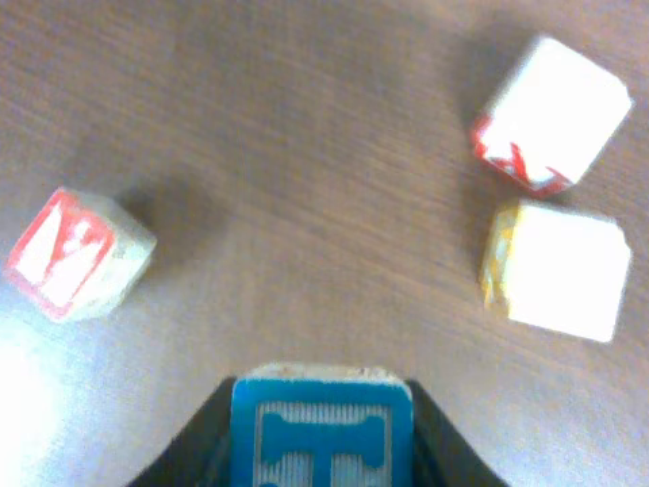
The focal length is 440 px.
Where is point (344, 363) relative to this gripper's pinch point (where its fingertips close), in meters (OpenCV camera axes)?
(0.009, 0.011, 0.072)

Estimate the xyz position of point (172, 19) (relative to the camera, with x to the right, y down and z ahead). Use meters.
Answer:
(-0.063, -0.092, 0.179)

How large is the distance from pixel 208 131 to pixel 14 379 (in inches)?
5.12

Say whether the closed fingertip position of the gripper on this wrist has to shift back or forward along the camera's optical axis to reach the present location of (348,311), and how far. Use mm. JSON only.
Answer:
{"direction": "forward", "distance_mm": 73}

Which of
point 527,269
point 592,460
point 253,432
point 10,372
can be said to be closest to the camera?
point 253,432

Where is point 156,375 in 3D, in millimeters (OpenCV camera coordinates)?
(-67, 52, 173)

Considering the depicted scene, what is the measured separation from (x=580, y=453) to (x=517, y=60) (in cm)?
14.7

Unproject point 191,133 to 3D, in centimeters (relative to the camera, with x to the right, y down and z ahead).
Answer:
(-5.4, -4.4, 17.6)

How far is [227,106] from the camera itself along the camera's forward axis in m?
0.17

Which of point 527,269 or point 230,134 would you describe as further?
point 230,134

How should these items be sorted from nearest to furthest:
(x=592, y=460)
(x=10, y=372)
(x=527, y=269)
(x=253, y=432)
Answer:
(x=253, y=432)
(x=527, y=269)
(x=592, y=460)
(x=10, y=372)

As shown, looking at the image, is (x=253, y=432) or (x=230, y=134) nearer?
(x=253, y=432)

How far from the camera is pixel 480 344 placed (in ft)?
0.54

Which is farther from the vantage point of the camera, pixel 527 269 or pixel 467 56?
pixel 467 56

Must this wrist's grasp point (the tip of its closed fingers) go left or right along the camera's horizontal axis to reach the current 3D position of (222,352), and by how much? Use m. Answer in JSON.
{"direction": "left", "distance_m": 0.039}

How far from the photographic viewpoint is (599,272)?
130 millimetres

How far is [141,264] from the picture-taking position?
0.17 meters

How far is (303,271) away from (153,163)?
0.248 ft

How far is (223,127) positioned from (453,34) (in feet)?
0.32

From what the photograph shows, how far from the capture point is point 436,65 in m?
0.17

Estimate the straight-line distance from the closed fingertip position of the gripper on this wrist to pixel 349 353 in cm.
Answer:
7.3

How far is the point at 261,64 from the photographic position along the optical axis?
0.573 feet

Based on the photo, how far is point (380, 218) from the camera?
16.8 cm

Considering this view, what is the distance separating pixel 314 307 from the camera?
0.17 meters

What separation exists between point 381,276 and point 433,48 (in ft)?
0.30

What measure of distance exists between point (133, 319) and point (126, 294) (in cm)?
1.1

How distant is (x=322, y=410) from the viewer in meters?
0.07
